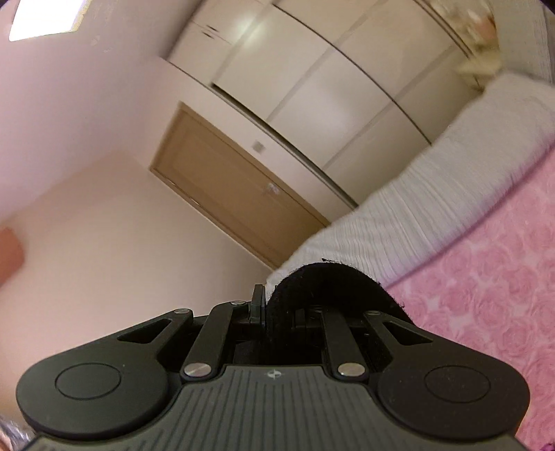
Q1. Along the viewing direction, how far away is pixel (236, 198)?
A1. 2.50 m

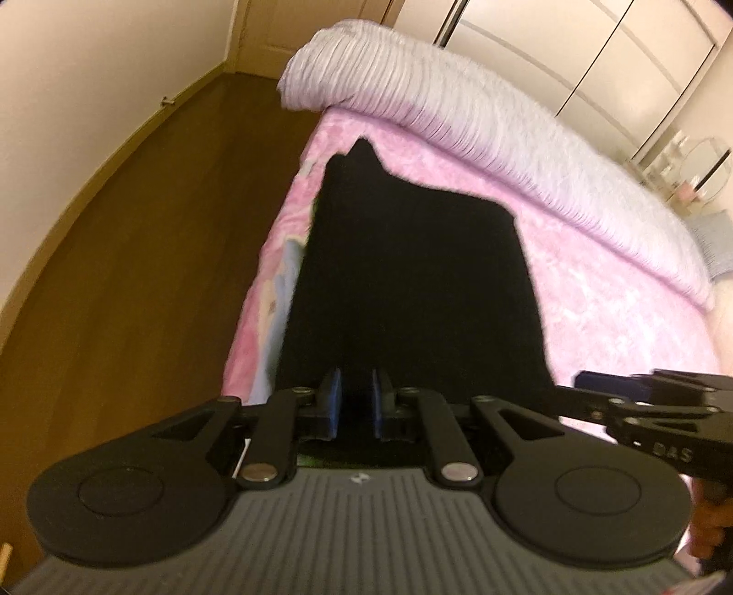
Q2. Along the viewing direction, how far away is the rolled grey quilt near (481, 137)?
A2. 0.65 m

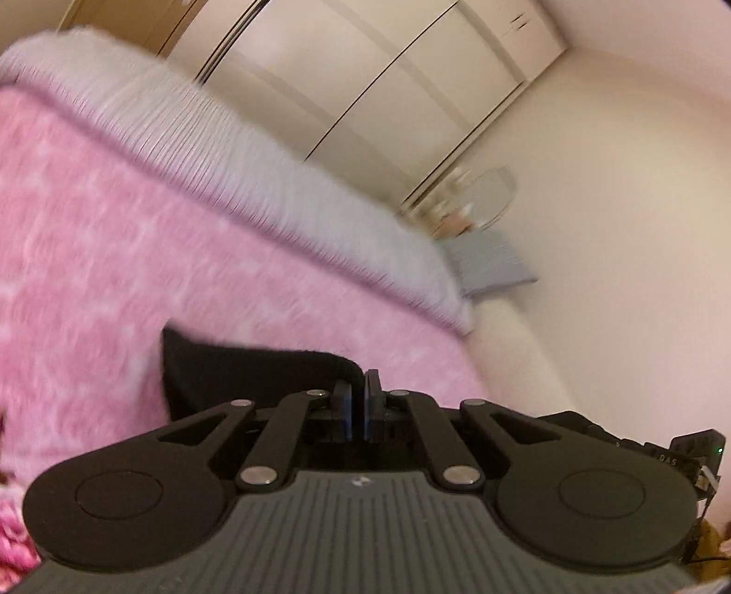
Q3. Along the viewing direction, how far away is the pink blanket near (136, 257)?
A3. 0.54 m

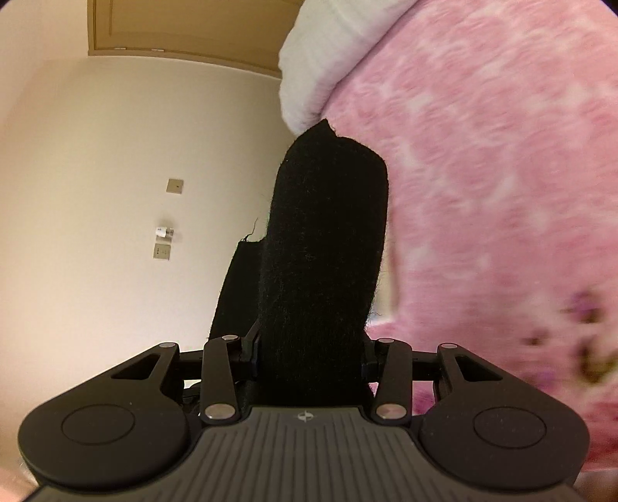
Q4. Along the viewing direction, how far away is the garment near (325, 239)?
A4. 0.09 m

